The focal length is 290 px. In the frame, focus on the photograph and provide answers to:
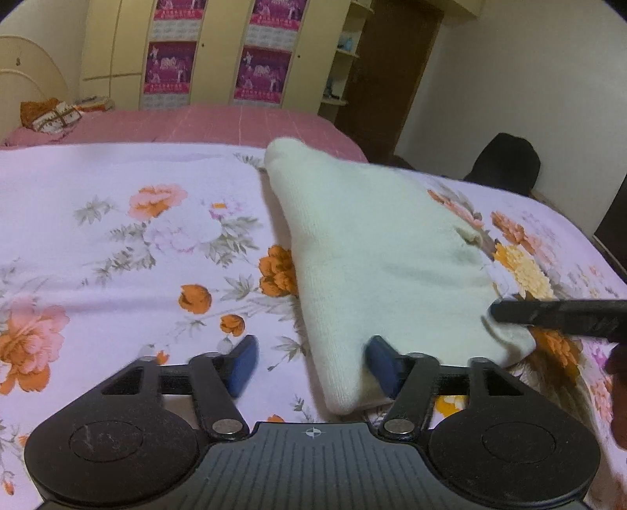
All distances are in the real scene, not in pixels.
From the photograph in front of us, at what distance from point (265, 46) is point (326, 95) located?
34.33 inches

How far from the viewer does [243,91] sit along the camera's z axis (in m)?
1.833

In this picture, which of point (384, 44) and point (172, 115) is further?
point (384, 44)

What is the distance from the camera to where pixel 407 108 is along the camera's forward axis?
2621 mm

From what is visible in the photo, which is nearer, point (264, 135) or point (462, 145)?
point (264, 135)

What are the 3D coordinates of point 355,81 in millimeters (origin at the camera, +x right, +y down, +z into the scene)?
(407, -1834, 2334)

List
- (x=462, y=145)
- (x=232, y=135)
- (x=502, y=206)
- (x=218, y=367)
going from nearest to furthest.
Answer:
(x=218, y=367) < (x=502, y=206) < (x=232, y=135) < (x=462, y=145)

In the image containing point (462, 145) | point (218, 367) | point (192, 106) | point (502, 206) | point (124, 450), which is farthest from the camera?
point (462, 145)

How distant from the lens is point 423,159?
2.566 m

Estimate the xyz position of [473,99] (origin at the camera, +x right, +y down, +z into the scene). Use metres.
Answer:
(1.339, -1.447, 1.838)

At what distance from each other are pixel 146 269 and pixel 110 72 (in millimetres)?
2320

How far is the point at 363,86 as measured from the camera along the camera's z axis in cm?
238.2

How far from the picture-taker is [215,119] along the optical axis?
1267 mm

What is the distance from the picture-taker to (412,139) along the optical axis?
2.685 m

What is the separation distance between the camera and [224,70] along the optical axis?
167.0cm

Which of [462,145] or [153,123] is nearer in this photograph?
[153,123]

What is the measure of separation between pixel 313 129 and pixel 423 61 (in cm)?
195.5

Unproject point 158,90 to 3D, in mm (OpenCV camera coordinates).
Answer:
(-1134, -1342, 1609)

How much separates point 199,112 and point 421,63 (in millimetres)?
2344

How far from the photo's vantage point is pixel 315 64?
1.830 m

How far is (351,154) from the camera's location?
48.59 inches

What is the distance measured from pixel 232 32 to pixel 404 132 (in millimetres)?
2060
